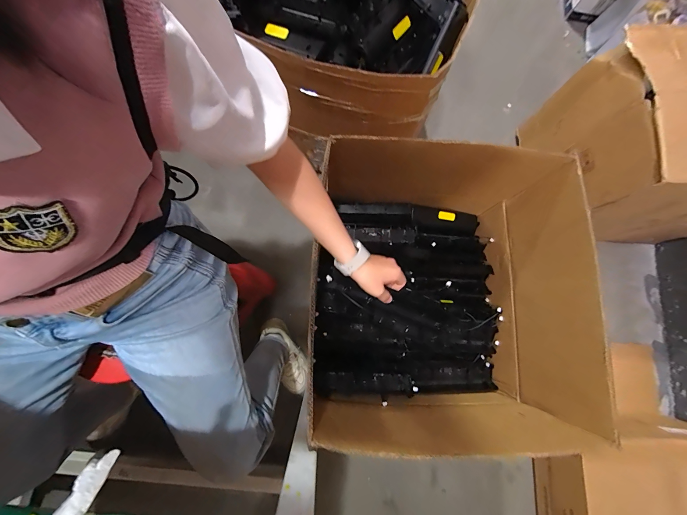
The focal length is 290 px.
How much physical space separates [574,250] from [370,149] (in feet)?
1.57

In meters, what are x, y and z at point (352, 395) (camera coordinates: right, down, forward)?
(0.024, 0.354, 0.749)

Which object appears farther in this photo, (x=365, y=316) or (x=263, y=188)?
(x=263, y=188)

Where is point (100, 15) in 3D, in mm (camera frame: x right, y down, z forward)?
(-118, -117, 141)

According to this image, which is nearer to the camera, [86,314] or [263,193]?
[86,314]

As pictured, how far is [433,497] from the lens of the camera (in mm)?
947

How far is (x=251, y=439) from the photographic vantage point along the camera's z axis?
537 mm

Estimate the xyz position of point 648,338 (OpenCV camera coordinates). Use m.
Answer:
(1.090, 0.290, 1.041)

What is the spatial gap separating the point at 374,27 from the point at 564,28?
1270 mm

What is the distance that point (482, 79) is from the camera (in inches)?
48.28

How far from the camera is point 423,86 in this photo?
2.084ft

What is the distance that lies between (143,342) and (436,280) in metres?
0.75

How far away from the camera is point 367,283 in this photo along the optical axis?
0.48 metres

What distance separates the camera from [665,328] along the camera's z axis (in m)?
1.04

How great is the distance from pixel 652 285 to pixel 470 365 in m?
0.86

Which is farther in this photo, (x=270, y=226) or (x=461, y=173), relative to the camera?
(x=270, y=226)

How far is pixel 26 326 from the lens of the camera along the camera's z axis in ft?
1.08

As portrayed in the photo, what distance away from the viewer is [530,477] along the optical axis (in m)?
0.97

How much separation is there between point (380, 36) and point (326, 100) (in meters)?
0.19

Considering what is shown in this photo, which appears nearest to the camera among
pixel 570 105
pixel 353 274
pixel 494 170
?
pixel 353 274

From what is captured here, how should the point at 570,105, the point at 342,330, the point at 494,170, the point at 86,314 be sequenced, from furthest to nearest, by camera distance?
1. the point at 570,105
2. the point at 342,330
3. the point at 494,170
4. the point at 86,314

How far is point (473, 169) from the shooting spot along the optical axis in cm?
66.0

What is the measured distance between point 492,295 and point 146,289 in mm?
859
